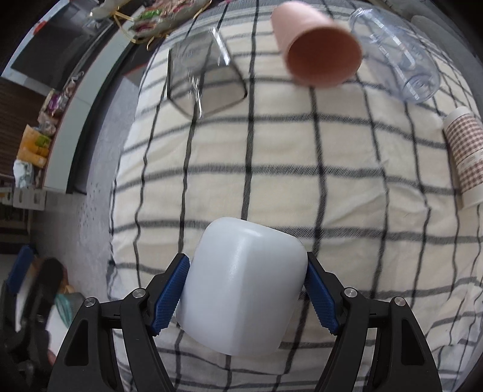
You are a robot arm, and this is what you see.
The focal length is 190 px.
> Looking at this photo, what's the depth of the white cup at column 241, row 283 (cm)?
7.7 centimeters
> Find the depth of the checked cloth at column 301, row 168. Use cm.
14.0 centimeters
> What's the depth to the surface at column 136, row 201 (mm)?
182 millimeters
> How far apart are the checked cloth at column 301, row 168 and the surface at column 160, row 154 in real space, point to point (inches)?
5.6 inches
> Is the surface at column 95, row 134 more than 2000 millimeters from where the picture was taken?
no
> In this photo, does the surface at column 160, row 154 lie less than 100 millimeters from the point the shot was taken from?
no
